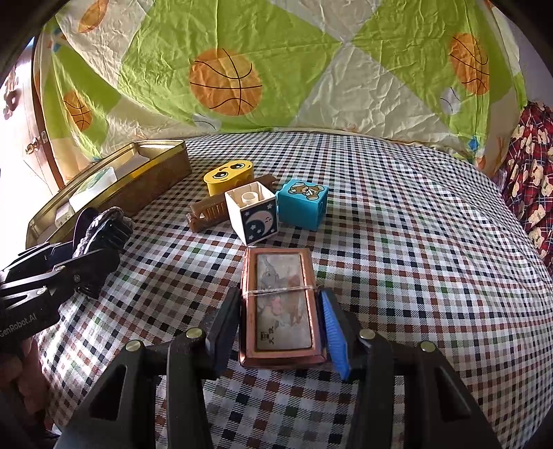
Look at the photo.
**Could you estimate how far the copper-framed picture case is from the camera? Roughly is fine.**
roughly 9 centimetres

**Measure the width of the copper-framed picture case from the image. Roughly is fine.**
roughly 4 centimetres

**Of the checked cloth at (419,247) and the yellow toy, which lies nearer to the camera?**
the checked cloth

